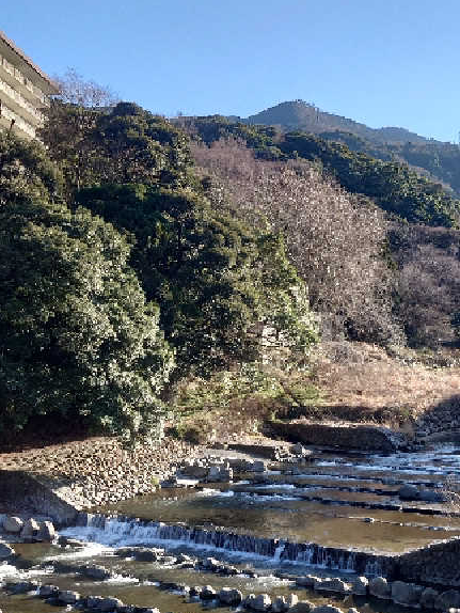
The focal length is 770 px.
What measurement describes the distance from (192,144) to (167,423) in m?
40.2

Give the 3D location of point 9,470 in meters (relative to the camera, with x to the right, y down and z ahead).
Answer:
(-4.99, 3.71, 17.40)

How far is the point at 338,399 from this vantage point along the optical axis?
2997 centimetres

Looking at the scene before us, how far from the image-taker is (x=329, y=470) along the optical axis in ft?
72.6

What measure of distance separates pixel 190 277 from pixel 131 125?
27823mm

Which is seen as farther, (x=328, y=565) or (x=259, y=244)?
(x=259, y=244)

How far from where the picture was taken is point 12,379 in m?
16.5

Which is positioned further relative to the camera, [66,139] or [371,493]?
[66,139]

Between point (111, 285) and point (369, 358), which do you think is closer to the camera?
point (111, 285)

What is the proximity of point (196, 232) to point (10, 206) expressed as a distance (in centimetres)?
618

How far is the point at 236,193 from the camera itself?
40229 mm

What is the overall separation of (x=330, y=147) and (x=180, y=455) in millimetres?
45966

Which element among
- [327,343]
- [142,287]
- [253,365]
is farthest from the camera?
[327,343]

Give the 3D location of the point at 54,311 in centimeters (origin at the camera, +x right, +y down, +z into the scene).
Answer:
(-387, 13, 1736)

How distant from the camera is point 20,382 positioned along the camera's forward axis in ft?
54.5

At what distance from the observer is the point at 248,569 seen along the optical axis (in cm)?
1304

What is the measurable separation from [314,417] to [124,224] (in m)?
10.4

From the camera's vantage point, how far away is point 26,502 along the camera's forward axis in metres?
17.0

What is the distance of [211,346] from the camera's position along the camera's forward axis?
23393 mm

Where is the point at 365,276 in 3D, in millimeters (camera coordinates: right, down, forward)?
(7124, -1562, 40517)

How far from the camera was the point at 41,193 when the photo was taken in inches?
911

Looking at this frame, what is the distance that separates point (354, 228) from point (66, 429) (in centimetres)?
2495

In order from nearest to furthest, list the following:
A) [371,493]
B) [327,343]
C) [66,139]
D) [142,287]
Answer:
1. [371,493]
2. [142,287]
3. [327,343]
4. [66,139]
